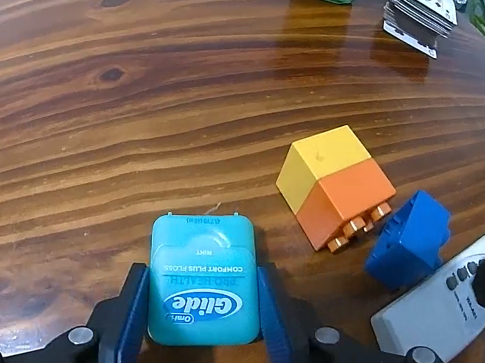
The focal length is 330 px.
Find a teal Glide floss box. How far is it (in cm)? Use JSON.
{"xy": [203, 284], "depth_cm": 11.0}
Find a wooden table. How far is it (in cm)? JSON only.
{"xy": [44, 130], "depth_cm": 17.0}
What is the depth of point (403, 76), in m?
0.211
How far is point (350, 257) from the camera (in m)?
0.136
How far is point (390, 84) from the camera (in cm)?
20.4
